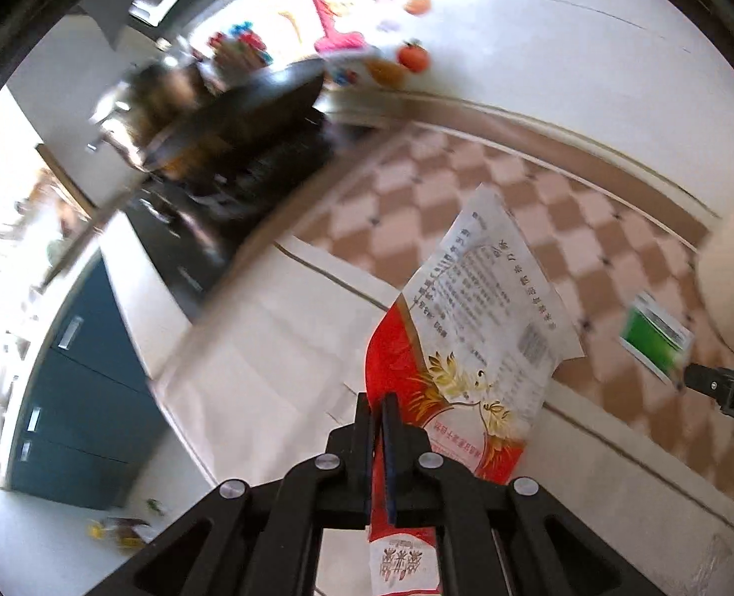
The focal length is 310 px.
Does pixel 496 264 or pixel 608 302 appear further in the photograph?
pixel 608 302

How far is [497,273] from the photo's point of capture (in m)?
0.146

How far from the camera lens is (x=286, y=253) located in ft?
1.056

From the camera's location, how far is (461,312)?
0.454 ft

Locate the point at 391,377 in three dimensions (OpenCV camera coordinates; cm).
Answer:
(1.0, 3.3, 12.1)

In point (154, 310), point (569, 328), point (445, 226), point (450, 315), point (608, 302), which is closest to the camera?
point (450, 315)

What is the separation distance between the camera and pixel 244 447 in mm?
221

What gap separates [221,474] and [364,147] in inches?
17.21

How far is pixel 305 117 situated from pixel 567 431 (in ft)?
1.400

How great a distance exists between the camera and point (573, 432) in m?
0.167

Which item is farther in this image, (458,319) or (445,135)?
(445,135)

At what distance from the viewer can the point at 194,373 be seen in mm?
272

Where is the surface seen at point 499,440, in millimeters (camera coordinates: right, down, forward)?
(74, 79, 142)

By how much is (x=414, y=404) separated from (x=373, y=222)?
0.750ft

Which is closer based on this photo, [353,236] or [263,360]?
[263,360]

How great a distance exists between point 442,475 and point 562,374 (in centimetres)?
18.2

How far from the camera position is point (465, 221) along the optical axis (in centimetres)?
13.8

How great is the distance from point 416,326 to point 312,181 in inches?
12.44

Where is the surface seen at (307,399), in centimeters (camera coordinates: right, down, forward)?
(-4.9, 8.2, 23.1)

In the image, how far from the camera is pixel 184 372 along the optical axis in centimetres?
27.6

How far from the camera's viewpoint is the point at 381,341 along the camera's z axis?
12.2 cm

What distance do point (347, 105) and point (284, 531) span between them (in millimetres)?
608

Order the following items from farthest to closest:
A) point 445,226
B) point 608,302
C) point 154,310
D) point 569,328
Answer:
point 154,310, point 445,226, point 608,302, point 569,328
